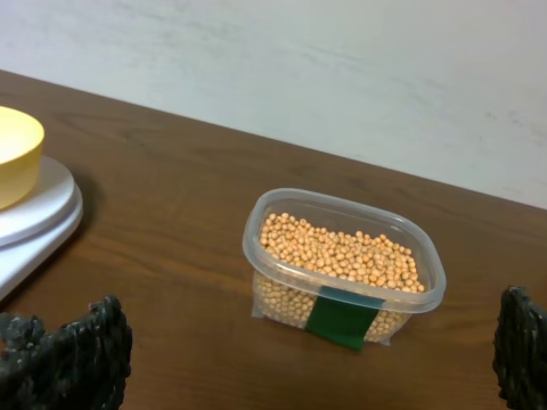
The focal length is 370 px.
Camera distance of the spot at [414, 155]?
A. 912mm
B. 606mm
B
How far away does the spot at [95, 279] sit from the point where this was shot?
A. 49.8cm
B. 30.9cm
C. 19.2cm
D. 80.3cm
B
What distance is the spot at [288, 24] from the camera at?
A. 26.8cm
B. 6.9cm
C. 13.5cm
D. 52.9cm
D
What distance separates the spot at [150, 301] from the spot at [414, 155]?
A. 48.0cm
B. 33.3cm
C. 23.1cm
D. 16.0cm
A
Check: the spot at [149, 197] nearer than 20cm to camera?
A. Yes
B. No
B
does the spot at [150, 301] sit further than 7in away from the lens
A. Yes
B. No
A
